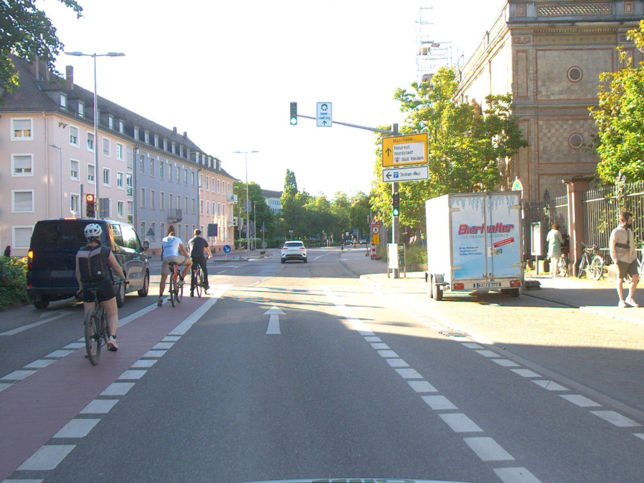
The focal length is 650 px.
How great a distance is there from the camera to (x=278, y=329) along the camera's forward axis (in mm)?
11732

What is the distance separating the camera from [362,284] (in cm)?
2425

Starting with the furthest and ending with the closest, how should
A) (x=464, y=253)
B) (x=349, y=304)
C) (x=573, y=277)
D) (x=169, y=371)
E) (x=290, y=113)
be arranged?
(x=290, y=113) → (x=573, y=277) → (x=349, y=304) → (x=464, y=253) → (x=169, y=371)

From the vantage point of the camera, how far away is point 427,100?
93.8ft

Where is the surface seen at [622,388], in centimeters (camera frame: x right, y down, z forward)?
(324, 151, 700)

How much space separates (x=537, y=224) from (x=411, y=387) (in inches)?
698

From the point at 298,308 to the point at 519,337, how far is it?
6.11 m

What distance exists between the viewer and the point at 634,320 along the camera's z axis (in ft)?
39.1

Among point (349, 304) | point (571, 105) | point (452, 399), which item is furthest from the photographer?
point (571, 105)

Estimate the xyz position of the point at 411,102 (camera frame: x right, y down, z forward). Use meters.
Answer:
(3.86, -5.71, 27.97)

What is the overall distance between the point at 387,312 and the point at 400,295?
13.6ft

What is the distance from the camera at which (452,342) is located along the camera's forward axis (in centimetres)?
1040

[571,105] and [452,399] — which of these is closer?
[452,399]

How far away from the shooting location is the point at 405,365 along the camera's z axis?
8.38 meters

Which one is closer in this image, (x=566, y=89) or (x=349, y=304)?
(x=349, y=304)

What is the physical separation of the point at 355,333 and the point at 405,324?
1690mm

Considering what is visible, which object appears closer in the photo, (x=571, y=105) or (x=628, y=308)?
(x=628, y=308)

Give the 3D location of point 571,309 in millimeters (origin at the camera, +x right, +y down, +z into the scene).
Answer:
(5390, 1399, 13995)

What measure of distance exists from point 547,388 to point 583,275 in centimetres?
1500

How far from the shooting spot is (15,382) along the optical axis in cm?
717

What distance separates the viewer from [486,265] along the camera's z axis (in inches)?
614

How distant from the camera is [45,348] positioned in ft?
30.8

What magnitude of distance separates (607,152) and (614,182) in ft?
4.46
